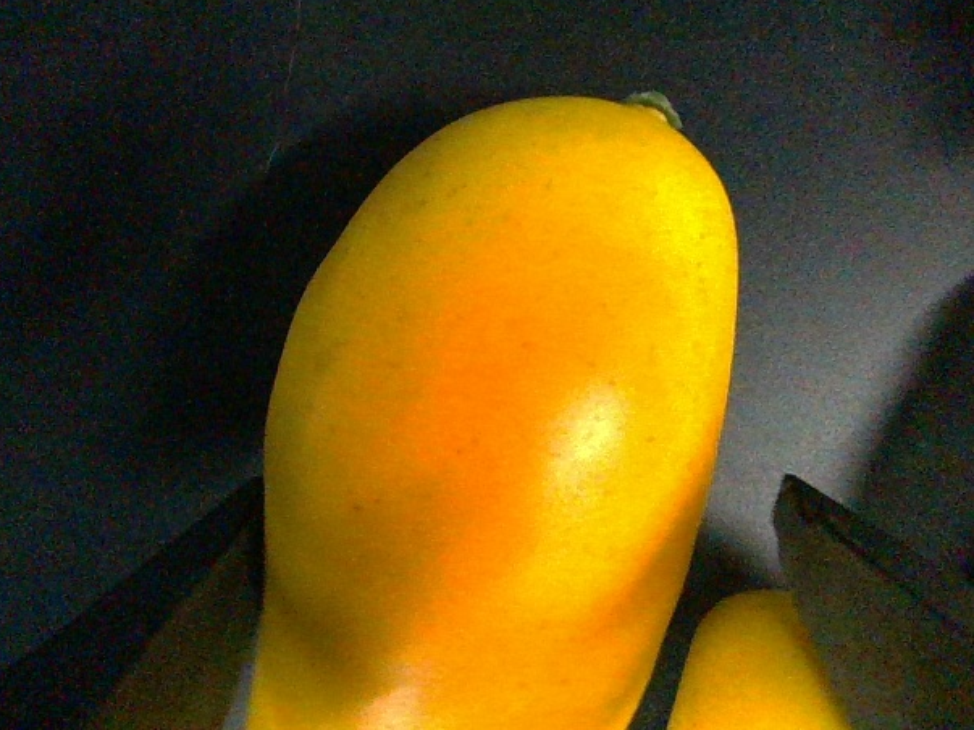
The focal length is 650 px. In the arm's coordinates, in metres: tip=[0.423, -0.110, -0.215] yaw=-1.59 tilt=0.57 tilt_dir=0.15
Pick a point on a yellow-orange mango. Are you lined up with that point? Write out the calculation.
Yellow-orange mango: pixel (506, 325)
Spot straight below the gripper: (508, 494)
Offset right in the picture: about 0.001 m
Offset up in the picture: about 0.024 m
Picture right, in the arm's axes = (cos(yaw), sin(yaw)) = (cos(-1.59), sin(-1.59)) = (-0.019, -1.000)
Picture up, in the arm's axes = (-sin(yaw), cos(yaw)) = (1.000, -0.019)
Move = offset right * picture right + offset up * picture up = 0.001 * (-0.019, -1.000) + 0.024 * (1.000, -0.019) = (0.024, -0.001) m
New position = tip + move = (0.423, -0.110) + (0.024, -0.001) = (0.447, -0.111) m
Distance to move = sqrt(0.024^2 + (-0.001)^2) = 0.024 m
Lined up (within 0.02 m)? 0.024 >= 0.02, so no
